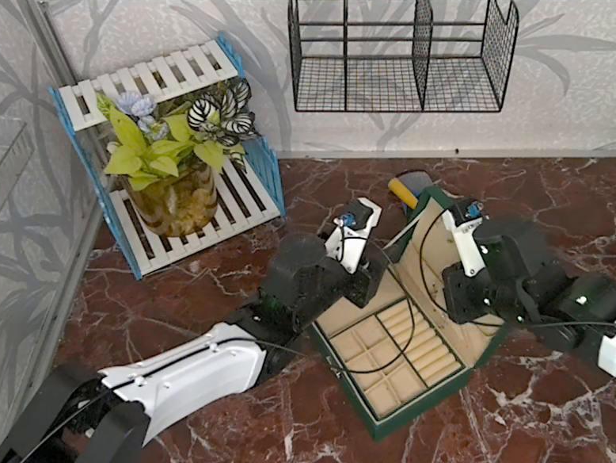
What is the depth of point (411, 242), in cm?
96.9
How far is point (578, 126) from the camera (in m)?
1.229
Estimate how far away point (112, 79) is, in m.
0.967
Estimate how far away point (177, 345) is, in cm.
95.6
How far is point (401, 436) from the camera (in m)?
0.864
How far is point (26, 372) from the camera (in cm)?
98.2
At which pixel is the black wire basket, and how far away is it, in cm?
(357, 44), 108.1 cm
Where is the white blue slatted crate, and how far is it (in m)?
(249, 193), 1.142 m
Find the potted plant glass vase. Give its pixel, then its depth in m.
(169, 157), 0.881 m
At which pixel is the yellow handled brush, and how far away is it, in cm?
(408, 185), 115.4 cm
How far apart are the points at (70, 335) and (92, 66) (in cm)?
49.6
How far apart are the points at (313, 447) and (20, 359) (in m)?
0.521
